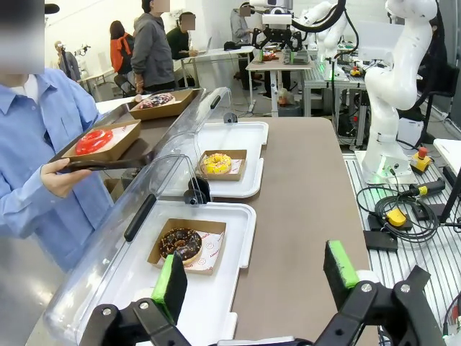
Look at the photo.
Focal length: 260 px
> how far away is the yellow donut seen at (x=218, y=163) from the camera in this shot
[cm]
76.8
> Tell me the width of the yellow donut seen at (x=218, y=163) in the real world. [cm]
8.6
